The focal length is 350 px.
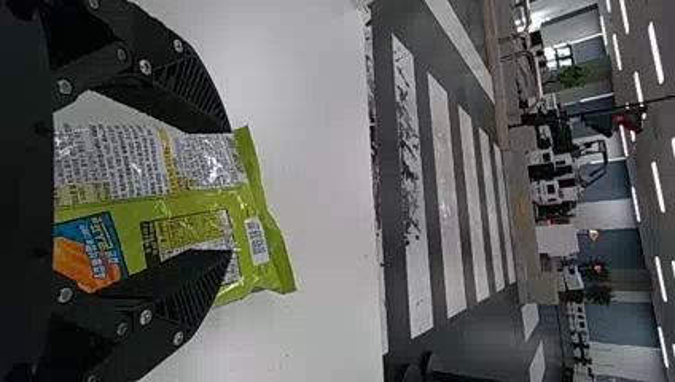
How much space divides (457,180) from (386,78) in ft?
5.27

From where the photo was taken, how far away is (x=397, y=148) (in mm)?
2504

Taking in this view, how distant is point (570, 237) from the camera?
7.45 meters

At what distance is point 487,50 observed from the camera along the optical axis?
20.376 ft

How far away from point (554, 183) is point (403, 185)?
22.931 feet

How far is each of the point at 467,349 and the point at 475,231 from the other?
1.29 meters

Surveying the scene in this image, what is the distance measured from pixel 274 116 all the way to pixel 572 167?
970.6cm

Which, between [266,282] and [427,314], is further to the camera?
[427,314]

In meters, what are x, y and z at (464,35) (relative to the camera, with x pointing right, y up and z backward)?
(1.686, 2.144, -4.790)

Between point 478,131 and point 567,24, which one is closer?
point 478,131

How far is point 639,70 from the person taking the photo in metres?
8.21

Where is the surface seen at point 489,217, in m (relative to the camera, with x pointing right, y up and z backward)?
(1.961, -0.372, -4.616)

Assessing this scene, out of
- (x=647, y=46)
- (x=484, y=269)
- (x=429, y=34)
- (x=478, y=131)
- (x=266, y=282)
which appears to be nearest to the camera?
(x=266, y=282)

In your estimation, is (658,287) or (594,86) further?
(594,86)

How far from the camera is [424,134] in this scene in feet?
9.82

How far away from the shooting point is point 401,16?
2.92 m

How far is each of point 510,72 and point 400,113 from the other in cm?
596.0

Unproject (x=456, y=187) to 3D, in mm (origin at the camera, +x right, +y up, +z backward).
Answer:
(1167, 26, -3568)

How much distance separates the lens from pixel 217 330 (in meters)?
0.32

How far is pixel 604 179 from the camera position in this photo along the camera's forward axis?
1265.0 centimetres

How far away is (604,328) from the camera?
476.22 inches

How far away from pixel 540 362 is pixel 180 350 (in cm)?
826.6

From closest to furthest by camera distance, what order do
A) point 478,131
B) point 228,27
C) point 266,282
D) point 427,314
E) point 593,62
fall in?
point 266,282 < point 228,27 < point 427,314 < point 478,131 < point 593,62
